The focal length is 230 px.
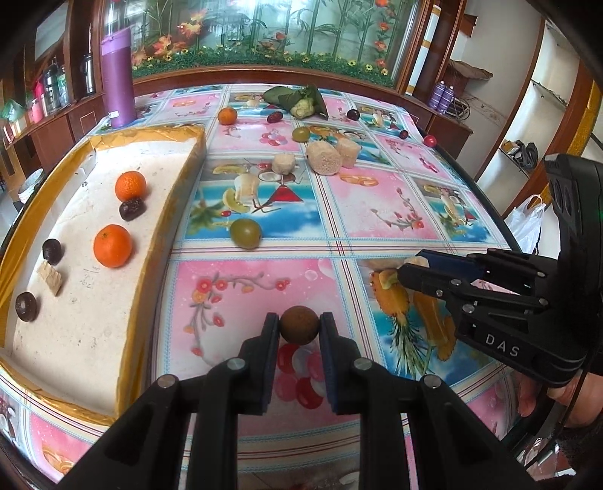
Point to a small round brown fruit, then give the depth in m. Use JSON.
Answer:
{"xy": [299, 325], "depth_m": 0.109}

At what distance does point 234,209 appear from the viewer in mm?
205

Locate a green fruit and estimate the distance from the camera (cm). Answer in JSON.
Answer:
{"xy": [246, 234], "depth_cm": 16.7}

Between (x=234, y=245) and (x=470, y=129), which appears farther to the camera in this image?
(x=470, y=129)

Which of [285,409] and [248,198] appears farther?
[248,198]

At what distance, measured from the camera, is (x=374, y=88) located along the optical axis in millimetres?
1000

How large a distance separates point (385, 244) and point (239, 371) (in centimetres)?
18.1

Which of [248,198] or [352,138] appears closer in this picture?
[248,198]

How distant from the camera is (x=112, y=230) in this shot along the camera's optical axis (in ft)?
0.44

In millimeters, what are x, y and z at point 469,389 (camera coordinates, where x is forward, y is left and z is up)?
(130, -142, -107)

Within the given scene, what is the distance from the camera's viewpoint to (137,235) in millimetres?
168

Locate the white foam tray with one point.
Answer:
(75, 339)

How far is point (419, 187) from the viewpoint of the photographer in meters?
0.29

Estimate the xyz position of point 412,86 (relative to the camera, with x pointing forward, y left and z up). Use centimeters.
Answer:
(111.3, -78.7, 118.9)

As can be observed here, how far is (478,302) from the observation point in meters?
0.10

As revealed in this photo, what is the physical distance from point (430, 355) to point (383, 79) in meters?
1.50

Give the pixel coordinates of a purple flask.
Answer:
(119, 79)

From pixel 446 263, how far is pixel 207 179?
0.792 feet

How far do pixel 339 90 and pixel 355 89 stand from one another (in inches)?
3.85

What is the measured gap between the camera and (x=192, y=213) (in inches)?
7.62

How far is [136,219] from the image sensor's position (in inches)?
7.00
